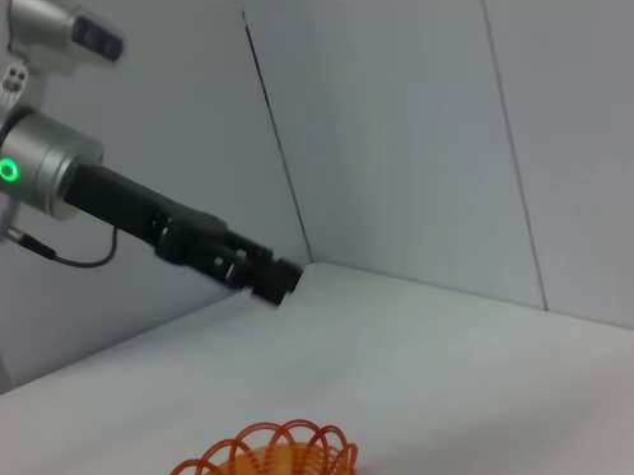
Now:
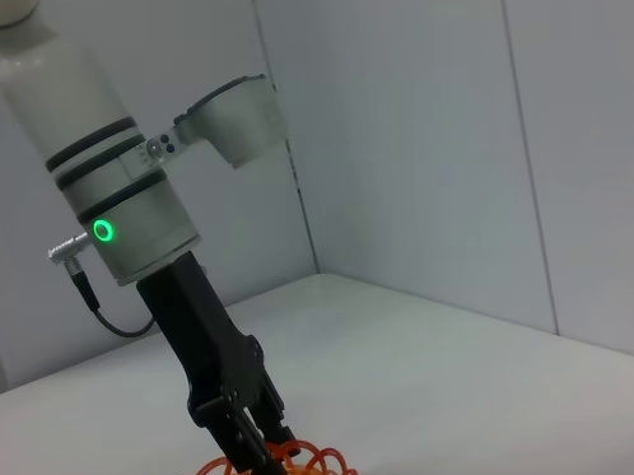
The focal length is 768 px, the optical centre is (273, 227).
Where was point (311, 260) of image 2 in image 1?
[305, 251]
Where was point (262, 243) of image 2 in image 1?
[256, 236]
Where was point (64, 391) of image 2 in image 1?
[67, 388]
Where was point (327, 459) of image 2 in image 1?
[328, 435]
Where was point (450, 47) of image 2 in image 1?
[431, 35]
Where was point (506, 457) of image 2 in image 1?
[499, 429]
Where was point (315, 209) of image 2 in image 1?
[306, 200]
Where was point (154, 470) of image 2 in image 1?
[160, 458]
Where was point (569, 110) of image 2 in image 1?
[548, 91]
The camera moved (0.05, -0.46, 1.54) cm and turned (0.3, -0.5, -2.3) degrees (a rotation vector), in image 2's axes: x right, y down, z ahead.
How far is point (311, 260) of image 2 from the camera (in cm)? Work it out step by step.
Match in image 1: (305, 251)
Lens distortion: small
Without the rotation = (305, 251) rotated by (-0.3, 0.5, 2.3) degrees = (311, 256)
Shift in y = 256 − 260 = -4 px, too small to triangulate
Estimated depth ≈ 100.5 cm
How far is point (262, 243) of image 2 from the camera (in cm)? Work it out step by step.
Match in image 1: (256, 236)
Lens distortion: small
Without the rotation = (256, 236) rotated by (-0.3, 0.5, 2.3) degrees = (262, 239)
Shift in y = 239 − 243 = -4 px, too small to triangulate
Estimated depth ≈ 97.4 cm
